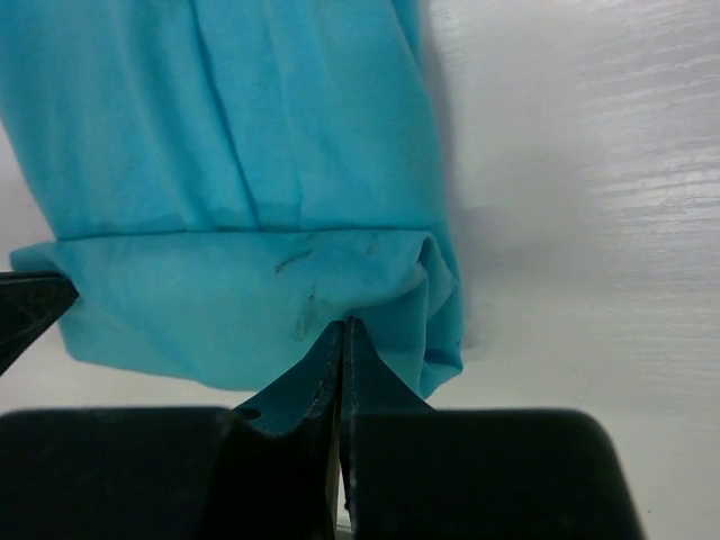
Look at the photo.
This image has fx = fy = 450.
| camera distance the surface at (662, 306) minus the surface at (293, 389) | 6.1 centimeters |
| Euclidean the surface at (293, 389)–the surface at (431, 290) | 7.6 centimeters |
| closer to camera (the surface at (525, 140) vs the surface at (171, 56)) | the surface at (525, 140) |
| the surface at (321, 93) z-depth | 14.1 centimeters |
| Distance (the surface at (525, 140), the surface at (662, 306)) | 7.4 centimeters |
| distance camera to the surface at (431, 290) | 15.2 centimeters |
